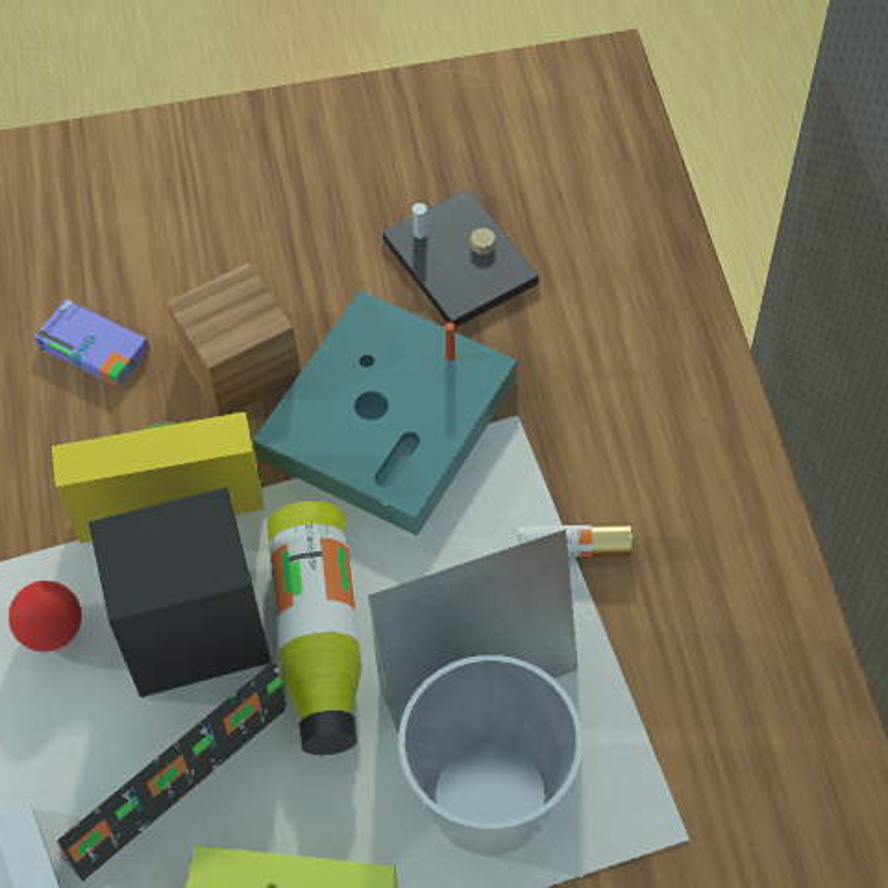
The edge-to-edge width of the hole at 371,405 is 2.0 centimetres.
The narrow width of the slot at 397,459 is 1.2 centimetres.
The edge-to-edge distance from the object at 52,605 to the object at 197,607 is 2.0 centimetres.
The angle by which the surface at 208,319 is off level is 0°.
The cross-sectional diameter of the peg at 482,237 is 1.5 centimetres.
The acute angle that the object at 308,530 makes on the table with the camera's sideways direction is 82°.
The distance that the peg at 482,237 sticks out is 0.8 centimetres.
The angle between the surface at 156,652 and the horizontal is 90°.
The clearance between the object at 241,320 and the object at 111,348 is 1.9 centimetres.
